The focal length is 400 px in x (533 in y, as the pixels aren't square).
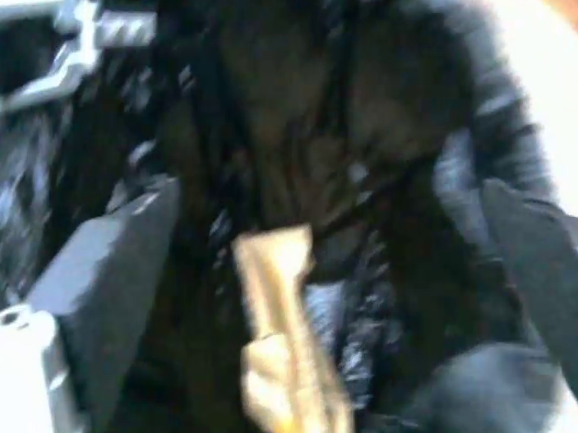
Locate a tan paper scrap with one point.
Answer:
(286, 344)

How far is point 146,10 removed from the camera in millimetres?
235

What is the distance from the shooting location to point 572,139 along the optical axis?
0.61m

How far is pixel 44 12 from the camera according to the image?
0.20 metres

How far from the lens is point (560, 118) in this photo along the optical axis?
25.19 inches
